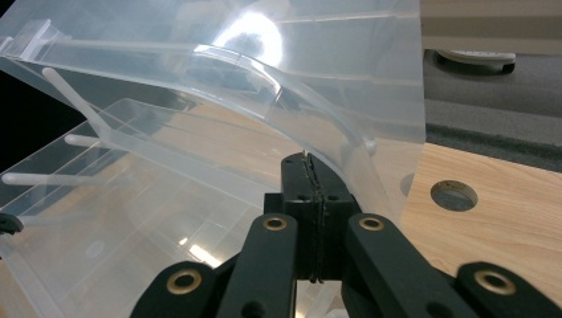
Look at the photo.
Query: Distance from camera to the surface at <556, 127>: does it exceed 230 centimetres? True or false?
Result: False.
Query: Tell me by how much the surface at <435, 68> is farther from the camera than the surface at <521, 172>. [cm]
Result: 134.7 centimetres.
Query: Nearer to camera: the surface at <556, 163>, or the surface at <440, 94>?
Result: The surface at <556, 163>.
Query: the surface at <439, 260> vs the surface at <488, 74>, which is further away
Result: The surface at <488, 74>.
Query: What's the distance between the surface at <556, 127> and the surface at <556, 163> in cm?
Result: 21.4 centimetres.
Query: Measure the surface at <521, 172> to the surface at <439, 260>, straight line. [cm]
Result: 16.8 centimetres.
